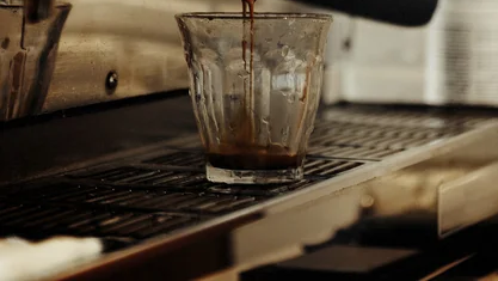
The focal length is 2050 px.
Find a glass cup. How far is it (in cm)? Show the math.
Pixel: (254, 91)
Edge pixels: (253, 16), (257, 183)
Size in pixels = √((257 - 253)² + (183 - 16)²) = 167 px
Real size ≈ 8.9 cm
Distance from the camera = focal length · real size / size in pixels = 2050 · 8.9 / 167 = 109.3 cm
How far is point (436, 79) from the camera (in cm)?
146.9
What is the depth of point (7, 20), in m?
1.06
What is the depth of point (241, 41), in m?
1.08
